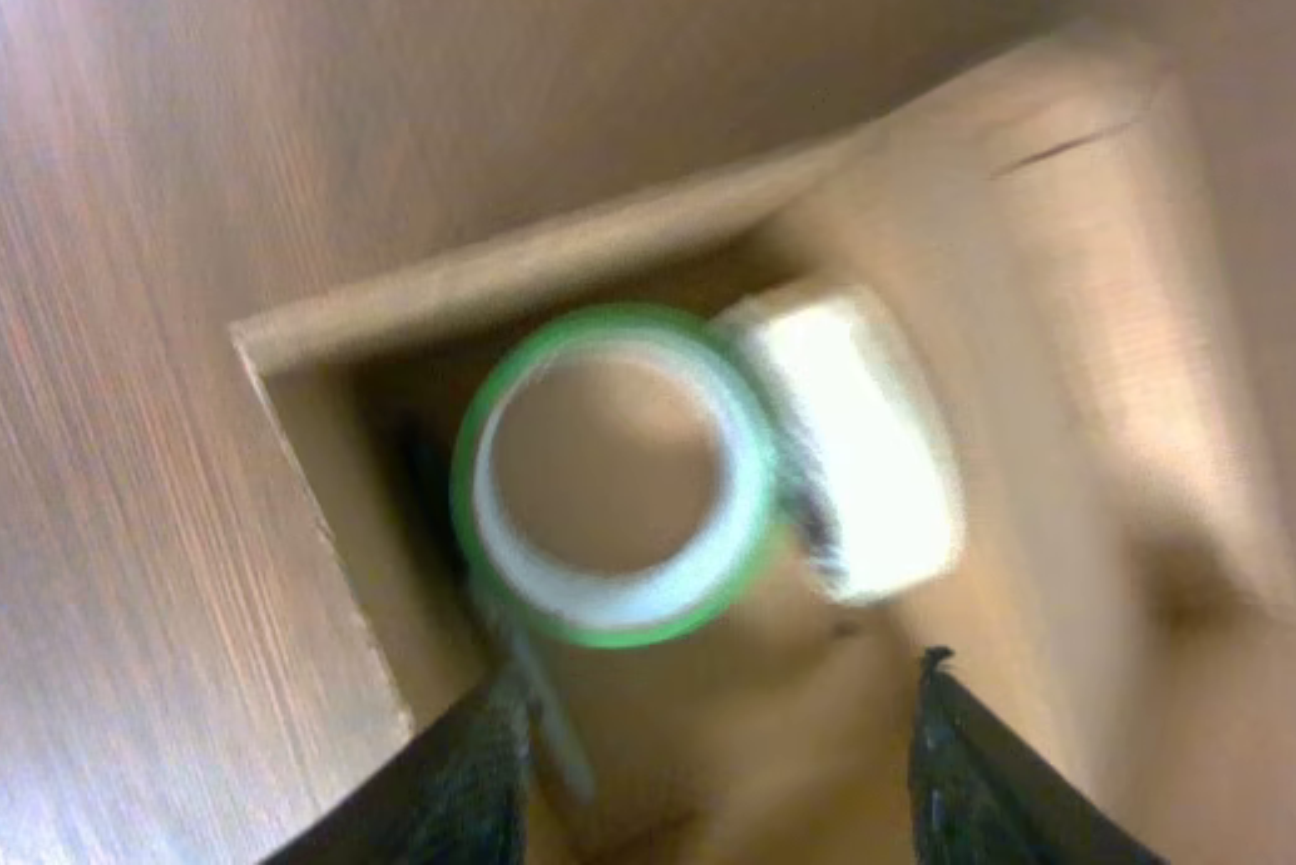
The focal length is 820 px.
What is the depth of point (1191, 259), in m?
0.34
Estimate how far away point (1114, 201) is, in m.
0.31
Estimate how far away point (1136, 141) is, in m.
0.32
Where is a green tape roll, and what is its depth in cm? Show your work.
Location: (610, 613)
Edge pixels: (614, 307), (614, 648)
Size in the image = 648 - 307 = 341 px
Real size: about 10.1 cm
Depth = focal length * real size / size in the image = 820 * 10.1 / 341 = 24.3 cm
